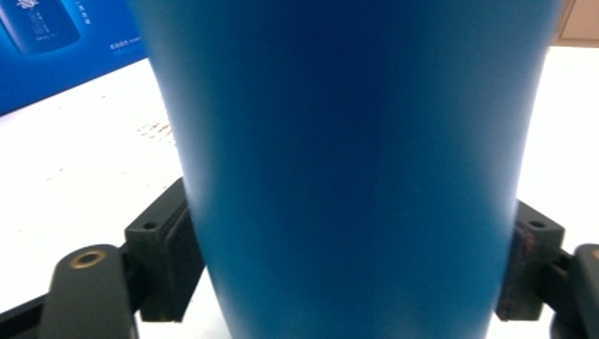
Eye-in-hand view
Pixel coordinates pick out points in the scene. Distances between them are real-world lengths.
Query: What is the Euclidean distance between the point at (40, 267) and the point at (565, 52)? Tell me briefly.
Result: The distance is about 0.468 meters.
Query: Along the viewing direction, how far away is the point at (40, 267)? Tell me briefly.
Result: Depth: 0.156 meters.
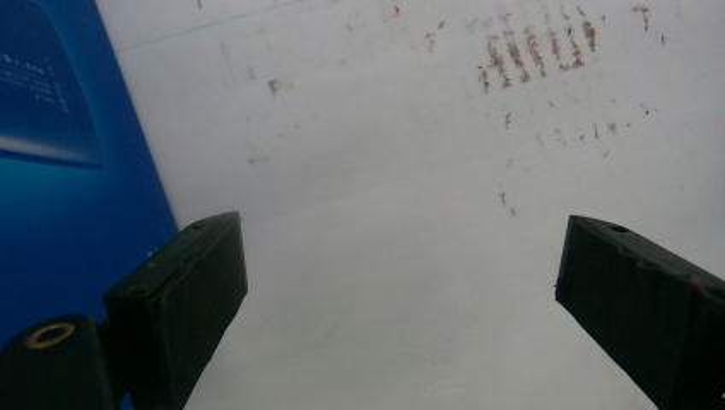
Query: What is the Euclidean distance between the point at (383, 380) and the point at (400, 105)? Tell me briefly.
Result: The distance is about 0.161 meters.
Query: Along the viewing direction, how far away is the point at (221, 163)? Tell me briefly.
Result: Depth: 0.206 meters.
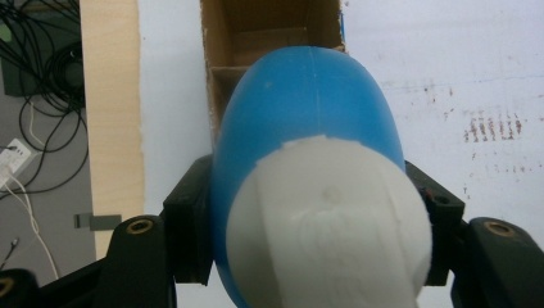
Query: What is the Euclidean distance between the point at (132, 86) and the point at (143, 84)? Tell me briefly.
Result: The distance is about 0.022 meters.
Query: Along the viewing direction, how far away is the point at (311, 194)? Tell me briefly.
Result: Depth: 0.056 meters.
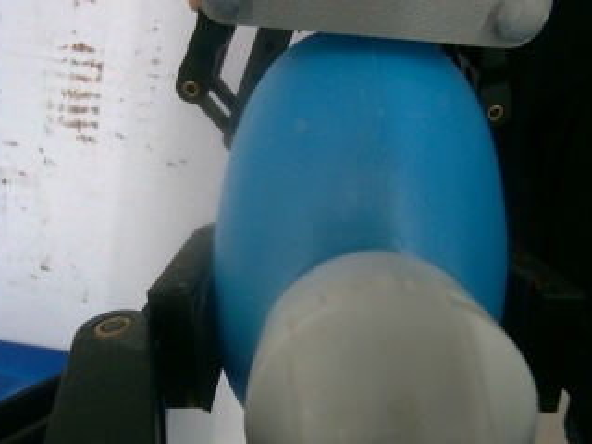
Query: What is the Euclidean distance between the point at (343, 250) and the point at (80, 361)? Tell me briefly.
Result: The distance is about 0.045 meters.
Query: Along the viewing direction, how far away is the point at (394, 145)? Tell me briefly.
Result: Depth: 0.067 meters.
